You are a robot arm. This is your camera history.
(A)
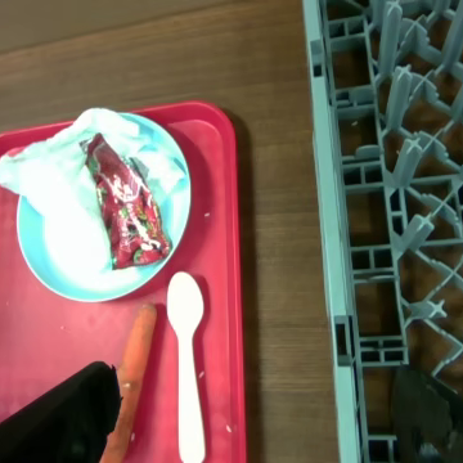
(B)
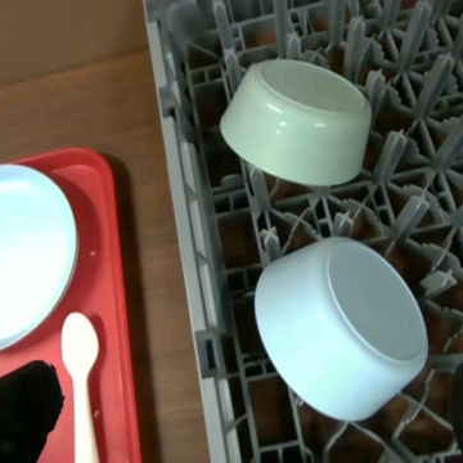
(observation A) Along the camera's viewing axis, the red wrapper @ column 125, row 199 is 15.3 inches out.
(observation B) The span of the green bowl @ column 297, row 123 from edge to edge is 4.1 inches.
